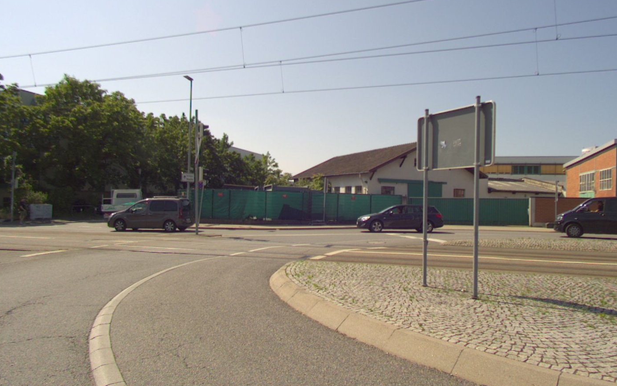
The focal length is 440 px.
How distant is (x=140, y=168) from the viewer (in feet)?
148

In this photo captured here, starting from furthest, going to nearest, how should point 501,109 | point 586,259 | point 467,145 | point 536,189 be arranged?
point 536,189 > point 586,259 > point 467,145 > point 501,109

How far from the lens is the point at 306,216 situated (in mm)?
28874

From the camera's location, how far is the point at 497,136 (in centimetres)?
579

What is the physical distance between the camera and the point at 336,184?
4659cm

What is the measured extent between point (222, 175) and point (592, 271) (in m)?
51.1

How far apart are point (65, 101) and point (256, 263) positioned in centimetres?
3358

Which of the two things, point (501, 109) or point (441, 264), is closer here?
point (501, 109)

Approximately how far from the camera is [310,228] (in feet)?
90.3

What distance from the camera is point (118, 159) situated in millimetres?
40810

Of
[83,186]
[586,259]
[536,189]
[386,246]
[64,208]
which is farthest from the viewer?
[536,189]

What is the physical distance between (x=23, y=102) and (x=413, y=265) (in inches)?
1549

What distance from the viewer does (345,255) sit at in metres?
13.6

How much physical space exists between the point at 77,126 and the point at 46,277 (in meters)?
29.9

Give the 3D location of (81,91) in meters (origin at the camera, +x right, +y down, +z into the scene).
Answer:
(-19.64, -8.52, 38.08)

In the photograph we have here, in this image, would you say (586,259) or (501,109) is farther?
(586,259)

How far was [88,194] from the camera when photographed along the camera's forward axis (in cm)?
4555

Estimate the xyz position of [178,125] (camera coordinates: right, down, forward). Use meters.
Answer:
(-15.10, -7.67, 51.26)

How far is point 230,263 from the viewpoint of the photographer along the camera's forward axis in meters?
11.4

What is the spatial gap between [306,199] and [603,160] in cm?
2194

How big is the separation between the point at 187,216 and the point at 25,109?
21.6m

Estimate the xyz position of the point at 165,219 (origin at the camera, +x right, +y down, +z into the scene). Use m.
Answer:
(-7.38, 1.35, 22.66)

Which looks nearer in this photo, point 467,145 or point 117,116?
point 467,145
